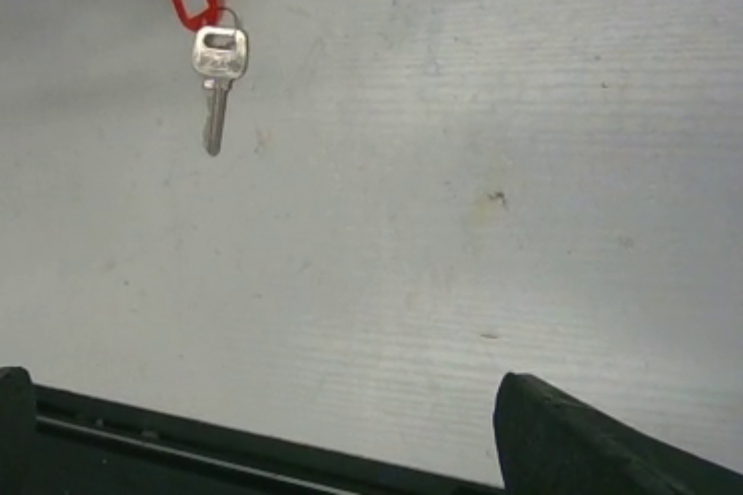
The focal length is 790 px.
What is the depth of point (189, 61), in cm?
34.0
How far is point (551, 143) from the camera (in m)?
0.268
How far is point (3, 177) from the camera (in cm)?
40.8
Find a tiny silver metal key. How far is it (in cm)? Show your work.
Location: (217, 45)
Endpoints: (220, 27), (220, 151)
Apparent size = 151 - 27 = 124 px
Real size ≈ 5.1 cm
Depth = focal length · real size / apparent size = 790 · 5.1 / 124 = 32.5 cm
